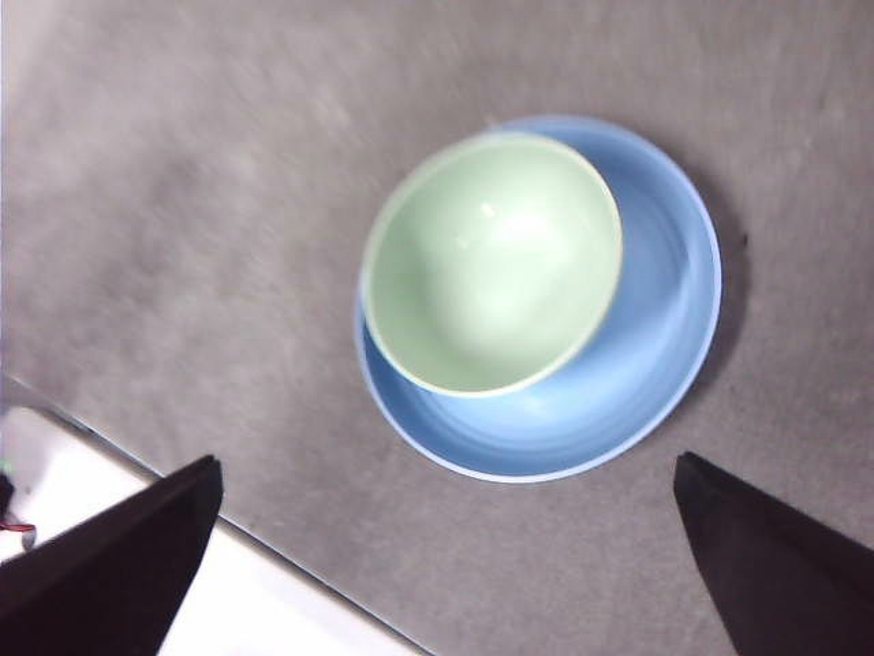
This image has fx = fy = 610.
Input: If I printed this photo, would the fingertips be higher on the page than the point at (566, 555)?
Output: yes
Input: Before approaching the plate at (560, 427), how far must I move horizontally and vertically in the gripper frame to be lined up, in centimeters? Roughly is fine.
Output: right: 6 cm, down: 9 cm
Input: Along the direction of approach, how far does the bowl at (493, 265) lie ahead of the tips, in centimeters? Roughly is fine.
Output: 24 cm
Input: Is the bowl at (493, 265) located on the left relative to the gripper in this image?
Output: no
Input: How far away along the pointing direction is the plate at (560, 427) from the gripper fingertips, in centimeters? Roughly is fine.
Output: 17 cm
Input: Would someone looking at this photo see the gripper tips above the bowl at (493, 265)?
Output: no
